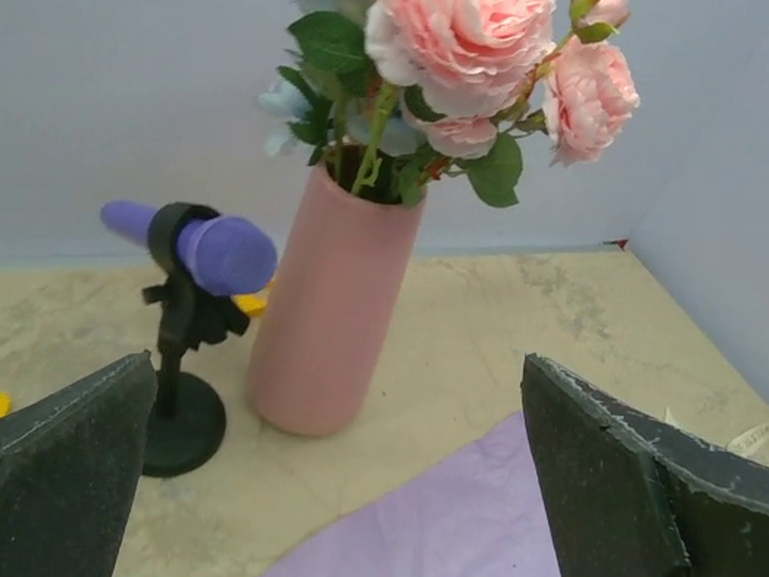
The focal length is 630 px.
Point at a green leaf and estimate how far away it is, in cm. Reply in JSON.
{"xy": [329, 37], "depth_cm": 33.8}
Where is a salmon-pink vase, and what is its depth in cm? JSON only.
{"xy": [324, 320], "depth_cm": 50.7}
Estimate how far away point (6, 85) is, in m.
0.58
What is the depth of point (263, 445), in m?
0.59
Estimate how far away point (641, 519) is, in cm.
8.5
